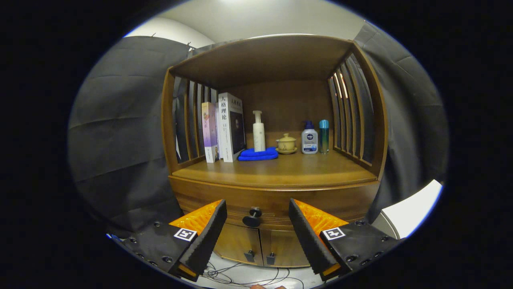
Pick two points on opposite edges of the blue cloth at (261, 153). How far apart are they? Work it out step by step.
Actual span ≈ 13.1 cm
Edges: (239, 155), (277, 152)
Span in the image = √((277 − 239)² + (155 − 152)²) = 38 px
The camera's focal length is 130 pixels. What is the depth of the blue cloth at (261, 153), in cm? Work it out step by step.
Depth = focal length × actual span / span in the image = 130 × 13.1 / 38 = 44.8 cm
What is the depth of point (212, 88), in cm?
56.0
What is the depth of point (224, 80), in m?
0.48
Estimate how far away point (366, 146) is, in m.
0.27
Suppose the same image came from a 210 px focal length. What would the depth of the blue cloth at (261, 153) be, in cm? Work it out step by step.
Depth = focal length × actual span / span in the image = 210 × 13.1 / 38 = 72.4 cm
